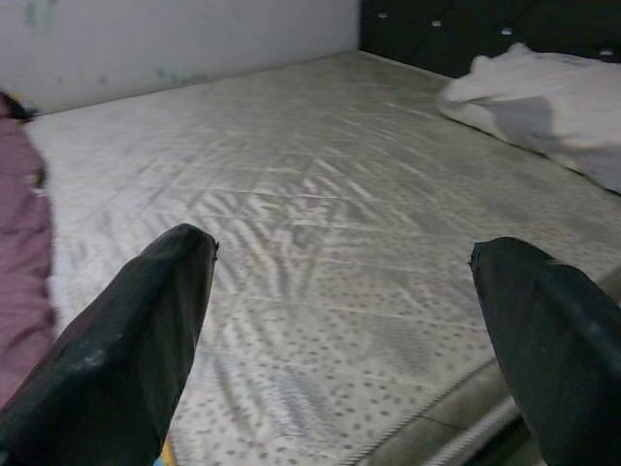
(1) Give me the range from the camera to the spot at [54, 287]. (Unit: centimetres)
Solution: approx. 61.6 cm
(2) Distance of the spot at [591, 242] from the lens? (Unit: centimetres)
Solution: approx. 65.8 cm
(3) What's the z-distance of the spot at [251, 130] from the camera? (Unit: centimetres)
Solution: approx. 106.6 cm
